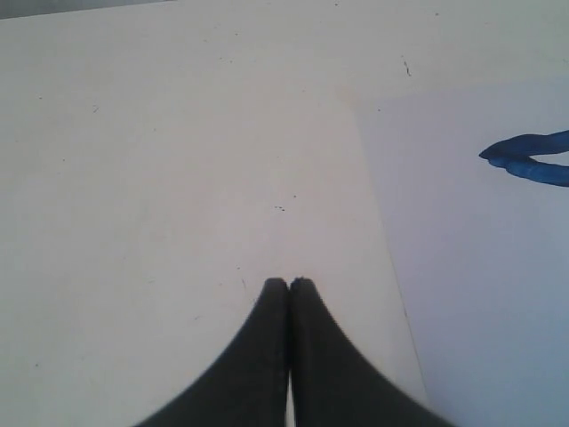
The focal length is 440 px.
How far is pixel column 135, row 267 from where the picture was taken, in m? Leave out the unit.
0.291

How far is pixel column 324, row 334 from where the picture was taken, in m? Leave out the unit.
0.086

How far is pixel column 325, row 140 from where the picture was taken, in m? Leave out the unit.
0.371

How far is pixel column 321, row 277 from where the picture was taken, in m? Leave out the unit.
0.270

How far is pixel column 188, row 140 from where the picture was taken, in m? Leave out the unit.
0.391

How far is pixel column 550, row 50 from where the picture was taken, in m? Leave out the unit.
0.437

